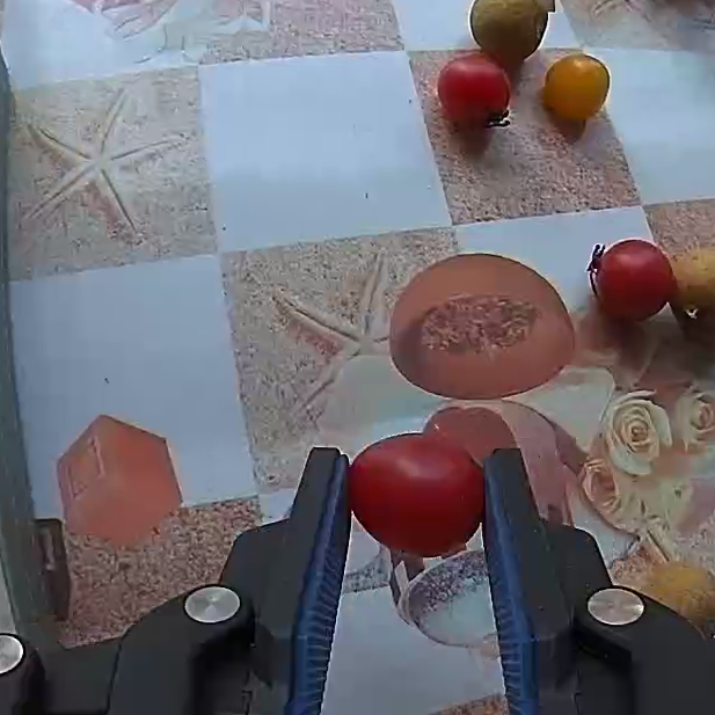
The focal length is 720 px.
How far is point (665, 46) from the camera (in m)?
0.26
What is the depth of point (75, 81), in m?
0.20
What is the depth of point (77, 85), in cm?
19.5
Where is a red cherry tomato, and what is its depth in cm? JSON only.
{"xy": [418, 489], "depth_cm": 11.3}
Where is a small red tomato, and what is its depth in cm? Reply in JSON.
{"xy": [630, 275], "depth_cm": 19.3}
